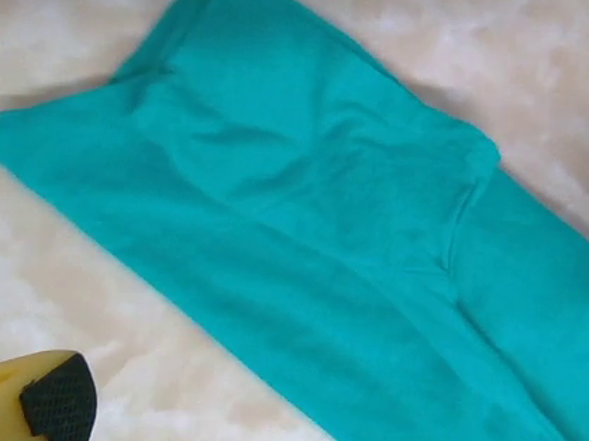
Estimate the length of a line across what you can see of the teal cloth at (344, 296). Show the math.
Real size ≈ 15.9 cm
Edges: (271, 385), (480, 132)
Size in pixels = √((480 - 271)² + (385 - 132)²) = 328 px
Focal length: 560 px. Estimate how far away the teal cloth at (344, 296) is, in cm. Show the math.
Depth = focal length × real size / size in pixels = 560 × 15.9 / 328 = 27.1 cm
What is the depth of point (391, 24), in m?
0.31
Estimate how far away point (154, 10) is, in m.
0.28
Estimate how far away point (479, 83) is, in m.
0.31
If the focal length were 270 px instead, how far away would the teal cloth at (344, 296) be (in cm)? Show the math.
Depth = focal length × real size / size in pixels = 270 × 15.9 / 328 = 13.1 cm
